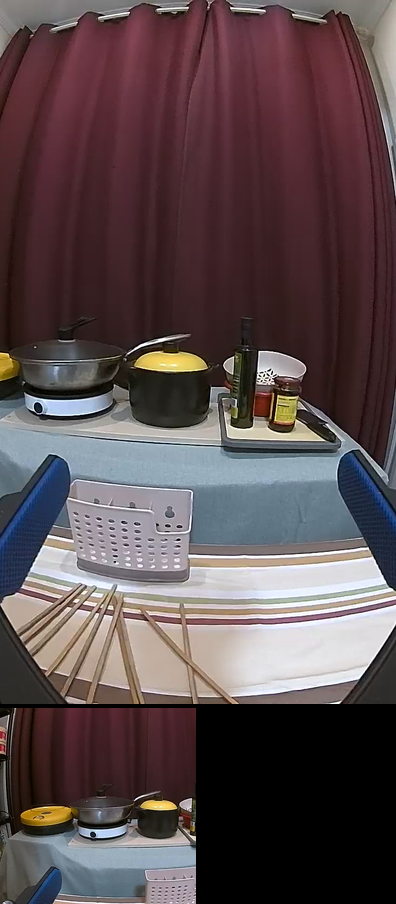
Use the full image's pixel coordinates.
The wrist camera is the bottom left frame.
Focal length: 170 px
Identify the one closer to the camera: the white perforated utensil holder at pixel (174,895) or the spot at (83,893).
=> Closer: the white perforated utensil holder at pixel (174,895)
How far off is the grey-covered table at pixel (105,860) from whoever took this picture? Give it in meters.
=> 0.703 m from the camera.
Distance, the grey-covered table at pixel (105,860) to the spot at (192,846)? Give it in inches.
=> approx 16.1 in
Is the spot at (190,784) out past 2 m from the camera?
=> Nope.
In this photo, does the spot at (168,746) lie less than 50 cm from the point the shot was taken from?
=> Nope.
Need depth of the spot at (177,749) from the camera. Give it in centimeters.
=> 103.9 cm from the camera.
